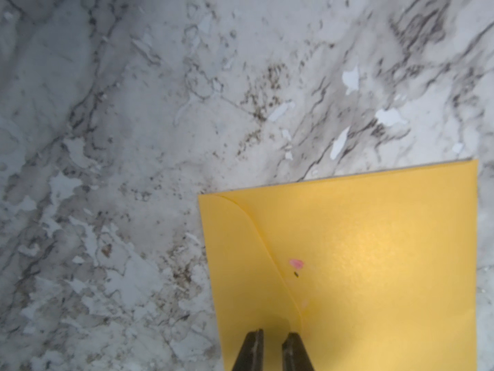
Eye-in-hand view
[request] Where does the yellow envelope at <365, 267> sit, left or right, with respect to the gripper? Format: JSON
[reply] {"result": "right"}
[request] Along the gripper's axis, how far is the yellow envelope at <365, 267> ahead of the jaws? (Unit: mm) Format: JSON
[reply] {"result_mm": 9}
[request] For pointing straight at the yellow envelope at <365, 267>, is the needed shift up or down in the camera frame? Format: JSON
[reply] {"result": "up"}
